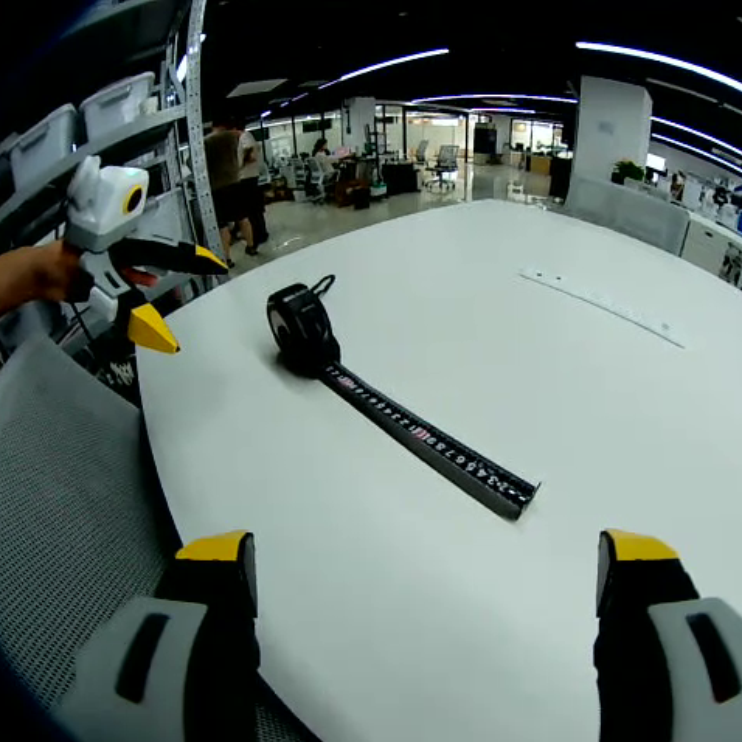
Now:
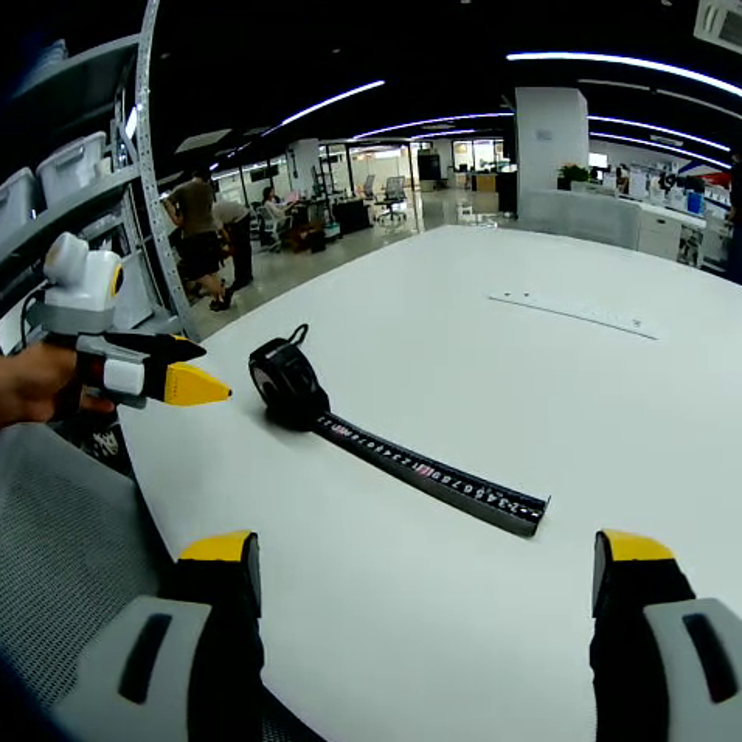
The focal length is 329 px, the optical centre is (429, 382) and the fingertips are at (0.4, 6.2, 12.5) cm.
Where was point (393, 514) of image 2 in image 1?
[382, 473]
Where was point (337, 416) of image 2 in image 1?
[345, 368]
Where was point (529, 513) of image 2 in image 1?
[517, 496]
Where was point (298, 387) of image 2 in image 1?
[311, 333]
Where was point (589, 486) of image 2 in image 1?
[584, 480]
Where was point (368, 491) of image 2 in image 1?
[364, 448]
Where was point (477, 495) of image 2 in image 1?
[468, 468]
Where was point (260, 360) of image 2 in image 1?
[277, 303]
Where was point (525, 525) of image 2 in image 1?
[510, 507]
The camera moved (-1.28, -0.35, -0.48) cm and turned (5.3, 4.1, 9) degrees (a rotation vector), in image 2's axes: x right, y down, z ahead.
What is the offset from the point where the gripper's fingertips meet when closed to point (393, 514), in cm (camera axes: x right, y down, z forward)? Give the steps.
In image 1: (382, 473)
Lens distortion: small
With the camera's turn undone = (382, 473) rotated by (-5.3, -4.1, -9) degrees = (374, 516)
Disparity in x = 374 - 393 = -19 px
Pixels from centre = 374 - 429 = -55 px
Depth = (focal length * move right - pixels from centre * move ahead) / disparity = (329 * (-1.28) - (-55) * (-0.48)) / (-19) = (-421.12 - 26.4) / (-19) = -447.52 / (-19) = 23.6 cm
Right of the camera: about -2.7 cm
Down from the camera: about 10.0 cm
Offset = (right, down, depth) - fingertips = (-2.7, 10.0, 23.6) - (0.4, 6.2, 12.5) = (-3.1, 3.8, 11.1) cm
Between the fingers? no
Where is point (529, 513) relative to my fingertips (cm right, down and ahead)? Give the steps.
In image 1: (517, 496)
Lens distortion: too large to triangulate
Estimated depth: about 21.6 cm
Right of the camera: about 7.2 cm
Down from the camera: about 9.4 cm
Offset = (right, down, depth) - fingertips = (7.2, 9.4, 21.6) - (0.4, 6.2, 12.5) = (6.8, 3.2, 9.1) cm
Between the fingers? no
